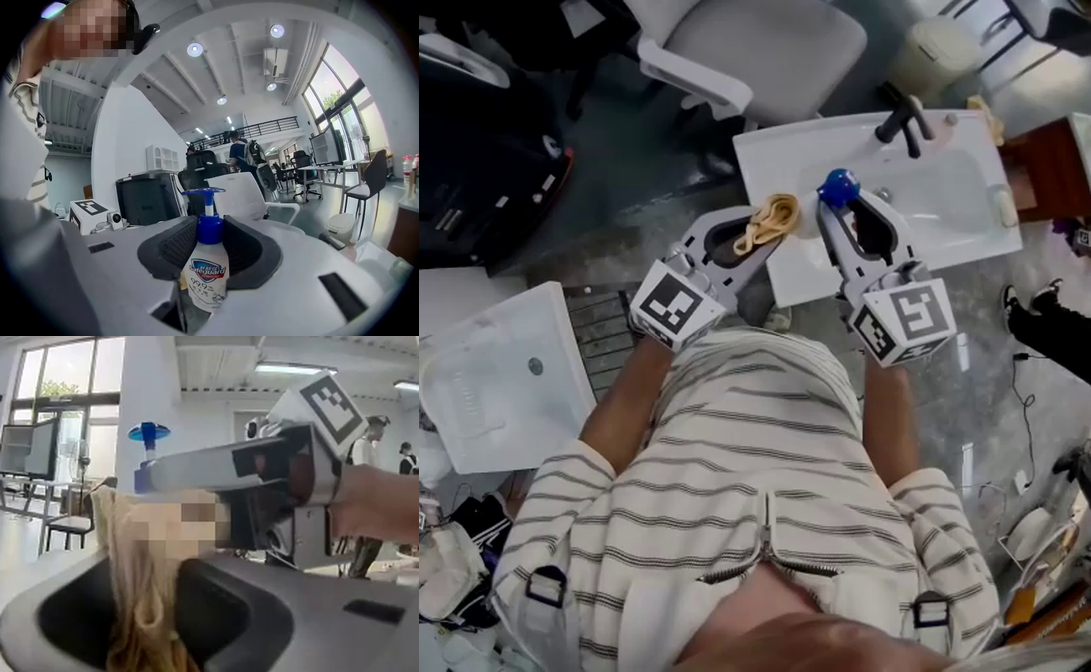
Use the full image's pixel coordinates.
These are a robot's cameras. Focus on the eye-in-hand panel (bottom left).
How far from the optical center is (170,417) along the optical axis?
3.967 m

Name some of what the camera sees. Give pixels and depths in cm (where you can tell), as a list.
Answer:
- yellow-tan cloth (149, 614)
- blue pump (149, 434): 16.2 cm

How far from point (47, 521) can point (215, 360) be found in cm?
304.3

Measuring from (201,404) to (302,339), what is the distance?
227.5cm

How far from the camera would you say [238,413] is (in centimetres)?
416.1

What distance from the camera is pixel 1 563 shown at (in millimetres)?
1254

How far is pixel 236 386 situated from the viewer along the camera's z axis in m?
3.807

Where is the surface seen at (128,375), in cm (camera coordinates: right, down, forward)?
(-158.0, -266.7, 368.3)

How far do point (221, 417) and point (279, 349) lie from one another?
78.23 inches

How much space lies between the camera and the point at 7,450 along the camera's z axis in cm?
125.7

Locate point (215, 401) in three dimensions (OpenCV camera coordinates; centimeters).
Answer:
(21.3, -198.9, 404.8)

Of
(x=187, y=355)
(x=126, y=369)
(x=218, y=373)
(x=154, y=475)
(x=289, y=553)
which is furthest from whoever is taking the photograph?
(x=126, y=369)

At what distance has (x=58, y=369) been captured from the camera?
367.2cm

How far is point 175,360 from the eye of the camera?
227.7 centimetres

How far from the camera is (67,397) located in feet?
12.554

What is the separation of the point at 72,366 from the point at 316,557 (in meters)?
5.860

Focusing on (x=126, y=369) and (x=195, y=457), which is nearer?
(x=195, y=457)

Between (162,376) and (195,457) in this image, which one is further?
(162,376)
